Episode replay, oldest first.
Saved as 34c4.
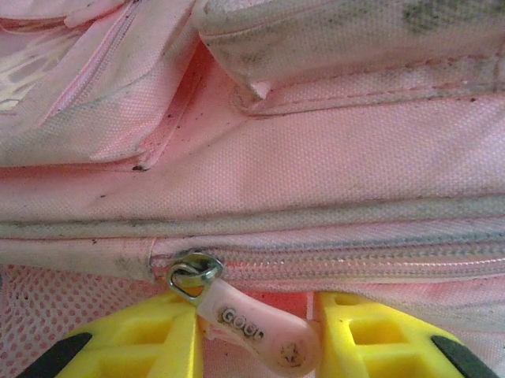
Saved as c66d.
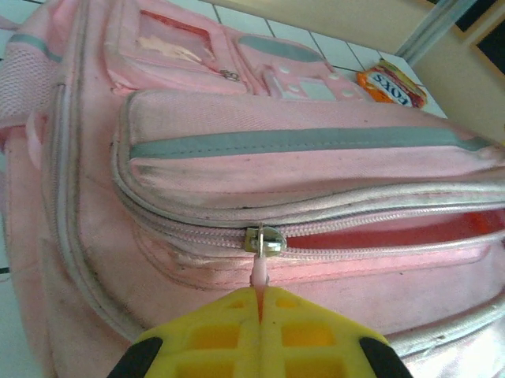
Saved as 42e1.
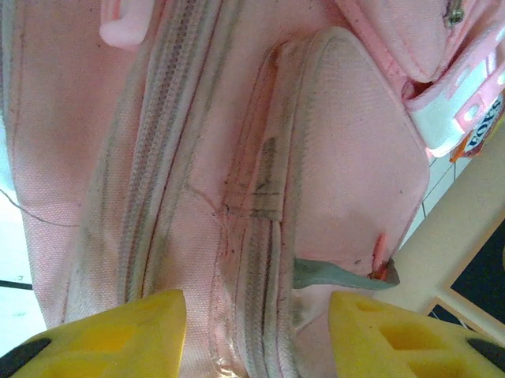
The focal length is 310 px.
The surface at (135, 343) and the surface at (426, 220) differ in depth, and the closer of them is the surface at (135, 343).
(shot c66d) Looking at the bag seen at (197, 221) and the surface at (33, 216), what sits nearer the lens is the bag seen at (197, 221).
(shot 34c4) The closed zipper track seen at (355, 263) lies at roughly 3 in from the camera.
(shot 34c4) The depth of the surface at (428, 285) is 3 in.
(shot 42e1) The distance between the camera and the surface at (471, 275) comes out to 25 in.
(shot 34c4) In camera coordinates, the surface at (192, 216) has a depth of 3 in.
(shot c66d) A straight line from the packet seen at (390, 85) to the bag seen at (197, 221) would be 21 in long.
